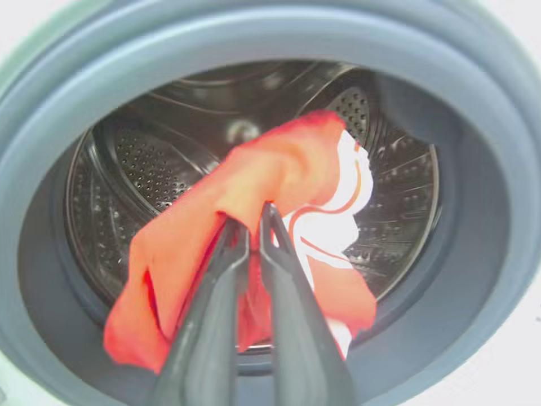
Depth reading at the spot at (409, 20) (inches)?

It's 3.5 in away.

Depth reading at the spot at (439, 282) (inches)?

It's 9.2 in away.

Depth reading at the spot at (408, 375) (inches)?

It's 9.2 in away.

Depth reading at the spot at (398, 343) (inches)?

It's 10.1 in away.

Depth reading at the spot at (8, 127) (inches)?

It's 3.8 in away.

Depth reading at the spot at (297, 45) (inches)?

It's 3.7 in away.

